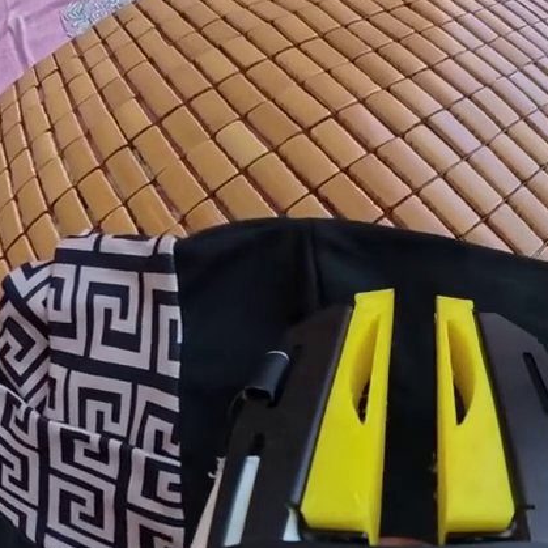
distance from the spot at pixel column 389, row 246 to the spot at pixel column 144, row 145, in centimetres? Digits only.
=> 17.2
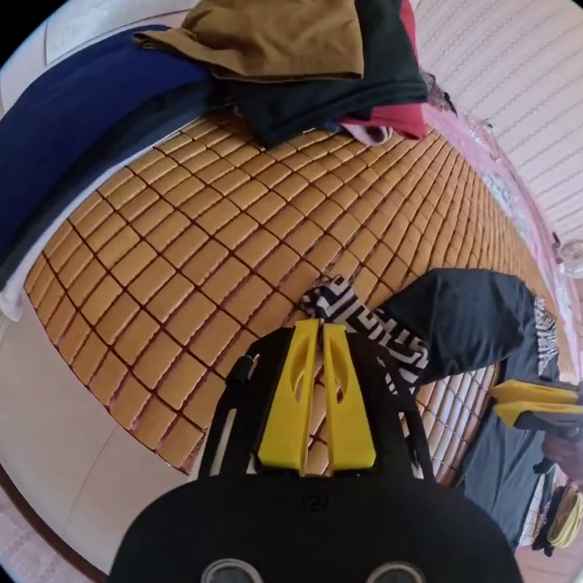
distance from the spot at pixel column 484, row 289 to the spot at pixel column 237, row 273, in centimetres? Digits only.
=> 37.0
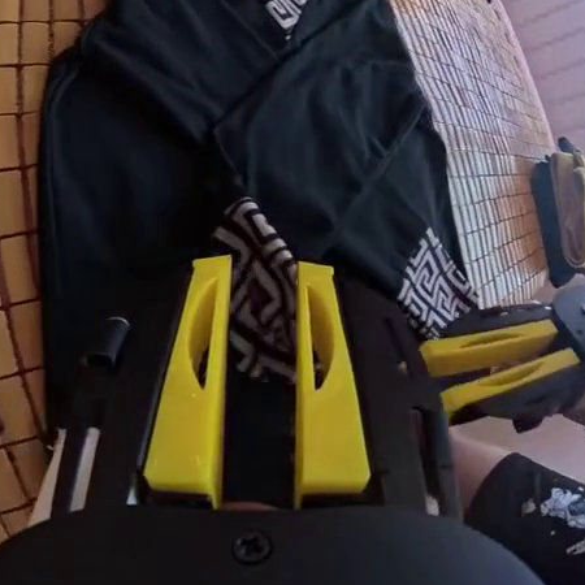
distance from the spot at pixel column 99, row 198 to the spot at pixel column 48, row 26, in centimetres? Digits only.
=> 14.0
